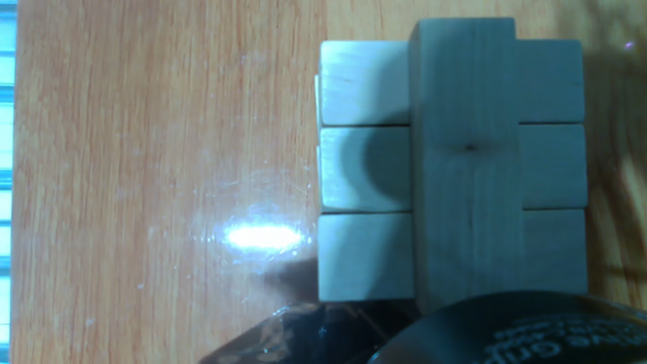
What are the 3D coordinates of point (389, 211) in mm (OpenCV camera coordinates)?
(17, 7, 128)

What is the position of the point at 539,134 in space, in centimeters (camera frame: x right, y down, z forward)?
(5.9, -1.4, 12.9)

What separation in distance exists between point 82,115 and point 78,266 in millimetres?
78

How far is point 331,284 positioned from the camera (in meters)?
0.126

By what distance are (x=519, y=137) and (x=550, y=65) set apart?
0.097 feet

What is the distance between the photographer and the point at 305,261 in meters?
0.242

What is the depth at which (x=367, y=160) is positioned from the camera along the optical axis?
5.04 inches

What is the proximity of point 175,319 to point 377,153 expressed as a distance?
0.536ft

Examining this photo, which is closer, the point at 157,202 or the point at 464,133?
the point at 464,133

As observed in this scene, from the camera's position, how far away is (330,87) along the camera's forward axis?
0.129 m

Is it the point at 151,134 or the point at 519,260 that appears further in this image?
the point at 151,134

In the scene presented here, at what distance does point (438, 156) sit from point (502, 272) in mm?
33

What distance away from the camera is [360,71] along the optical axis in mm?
129

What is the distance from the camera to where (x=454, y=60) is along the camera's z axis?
11.7cm

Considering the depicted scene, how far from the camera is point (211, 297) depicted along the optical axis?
0.239 meters

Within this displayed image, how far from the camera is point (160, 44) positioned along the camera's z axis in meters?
0.242

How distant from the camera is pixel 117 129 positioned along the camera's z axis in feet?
0.784

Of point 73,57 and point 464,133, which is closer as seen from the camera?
point 464,133

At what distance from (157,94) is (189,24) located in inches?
1.61

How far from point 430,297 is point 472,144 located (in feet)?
0.132

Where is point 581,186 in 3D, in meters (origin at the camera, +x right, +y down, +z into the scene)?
(0.070, 0.000, 0.129)
